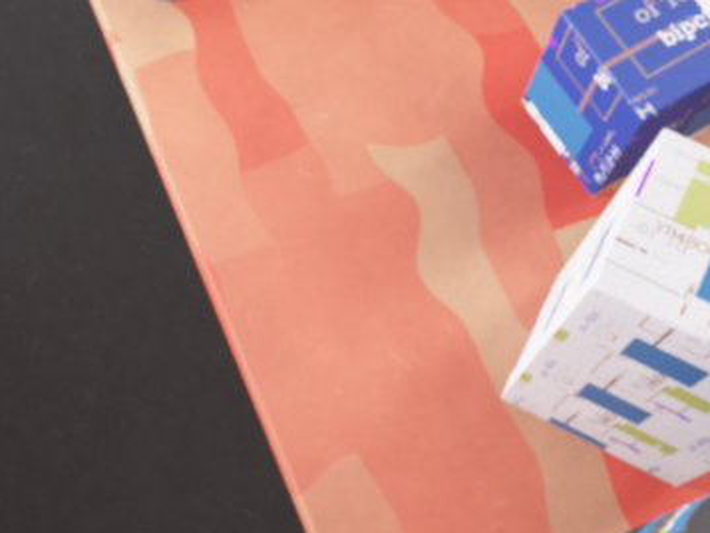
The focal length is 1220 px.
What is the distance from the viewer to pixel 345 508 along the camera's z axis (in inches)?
22.42

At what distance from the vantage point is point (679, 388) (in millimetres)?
474

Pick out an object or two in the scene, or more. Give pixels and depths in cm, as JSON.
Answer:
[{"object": "box", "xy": [703, 315], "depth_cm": 42.8}]

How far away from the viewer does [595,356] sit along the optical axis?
0.486 m

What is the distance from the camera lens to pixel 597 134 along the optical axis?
0.589 metres

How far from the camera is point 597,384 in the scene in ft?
1.681

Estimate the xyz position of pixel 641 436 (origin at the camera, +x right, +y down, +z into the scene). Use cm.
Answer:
(12.6, 7.5, 54.4)

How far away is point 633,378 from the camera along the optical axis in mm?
487

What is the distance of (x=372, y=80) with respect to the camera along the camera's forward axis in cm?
64.3

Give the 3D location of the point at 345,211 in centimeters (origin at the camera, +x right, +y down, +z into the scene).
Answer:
(-0.5, -2.8, 61.8)

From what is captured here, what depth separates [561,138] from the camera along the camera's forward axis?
625 mm
